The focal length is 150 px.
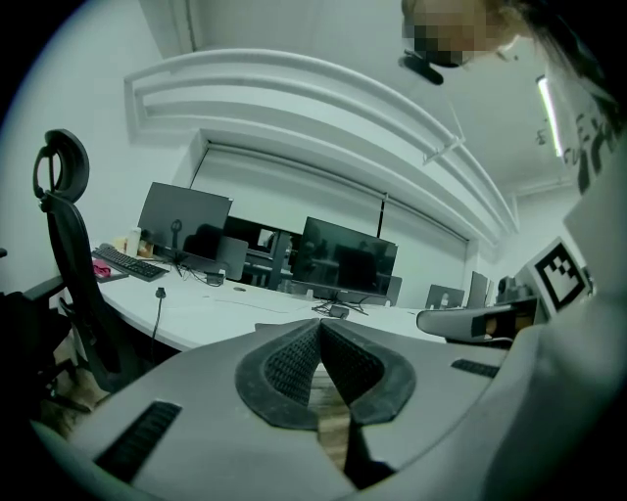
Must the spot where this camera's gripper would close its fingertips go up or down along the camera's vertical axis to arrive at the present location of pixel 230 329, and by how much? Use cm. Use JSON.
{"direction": "down", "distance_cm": 17.6}

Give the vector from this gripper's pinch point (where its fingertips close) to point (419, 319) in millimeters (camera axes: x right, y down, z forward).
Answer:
(110, 27, 29)

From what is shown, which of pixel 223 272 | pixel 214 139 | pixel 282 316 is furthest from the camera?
pixel 214 139

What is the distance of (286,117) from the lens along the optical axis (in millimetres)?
879

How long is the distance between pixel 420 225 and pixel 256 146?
5.932 ft

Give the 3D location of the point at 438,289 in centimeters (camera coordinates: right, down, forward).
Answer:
(113.2, 37.3, 111.9)

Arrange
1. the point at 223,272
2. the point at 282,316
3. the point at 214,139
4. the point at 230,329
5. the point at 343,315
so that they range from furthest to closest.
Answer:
the point at 214,139 > the point at 223,272 > the point at 343,315 > the point at 282,316 > the point at 230,329

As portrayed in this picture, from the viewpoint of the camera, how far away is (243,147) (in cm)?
101.7

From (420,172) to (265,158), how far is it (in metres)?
1.370

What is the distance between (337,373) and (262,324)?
1.447 feet

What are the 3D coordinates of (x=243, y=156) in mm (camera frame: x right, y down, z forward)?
(-613, -787, 1053)

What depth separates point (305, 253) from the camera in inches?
29.45

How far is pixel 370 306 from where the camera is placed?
3.136 feet

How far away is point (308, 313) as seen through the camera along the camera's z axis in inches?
24.99

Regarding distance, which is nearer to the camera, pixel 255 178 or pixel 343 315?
pixel 343 315

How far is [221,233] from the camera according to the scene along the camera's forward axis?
2.253 ft

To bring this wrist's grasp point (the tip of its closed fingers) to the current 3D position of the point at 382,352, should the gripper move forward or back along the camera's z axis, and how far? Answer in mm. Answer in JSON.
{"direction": "back", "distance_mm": 53}

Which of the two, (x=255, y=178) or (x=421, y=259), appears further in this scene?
(x=421, y=259)

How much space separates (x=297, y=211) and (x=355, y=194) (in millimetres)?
556

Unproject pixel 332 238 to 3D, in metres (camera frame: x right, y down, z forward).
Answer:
(0.087, -0.058, 0.777)

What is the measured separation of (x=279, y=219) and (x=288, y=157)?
53.2cm

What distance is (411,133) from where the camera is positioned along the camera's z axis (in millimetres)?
786

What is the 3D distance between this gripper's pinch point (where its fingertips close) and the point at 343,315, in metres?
0.596

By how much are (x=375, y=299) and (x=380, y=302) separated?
0.055 meters

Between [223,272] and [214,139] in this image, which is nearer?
[223,272]

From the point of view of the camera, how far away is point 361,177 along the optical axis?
1.176 meters

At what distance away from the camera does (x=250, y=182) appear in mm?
1072
